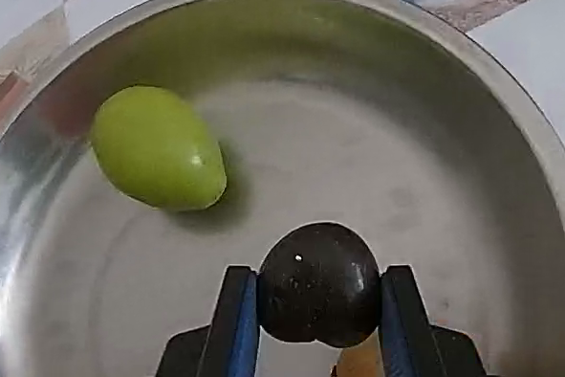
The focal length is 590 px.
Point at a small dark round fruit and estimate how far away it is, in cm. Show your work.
Position in the image: (320, 285)
Endpoints: (316, 342), (322, 222)
Size in the image = sqrt((322 - 316)^2 + (342 - 222)^2) = 120 px
Real size ≈ 2.5 cm
Depth = focal length * real size / size in the image = 590 * 2.5 / 120 = 12.3 cm
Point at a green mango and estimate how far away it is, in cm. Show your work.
Position in the image: (160, 163)
Endpoints: (117, 91), (195, 212)
Size in the image = sqrt((195 - 117)^2 + (212 - 91)^2) = 144 px
Real size ≈ 5.1 cm
Depth = focal length * real size / size in the image = 590 * 5.1 / 144 = 20.9 cm
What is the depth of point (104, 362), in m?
0.197
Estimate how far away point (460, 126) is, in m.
0.181
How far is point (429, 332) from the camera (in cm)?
9.0
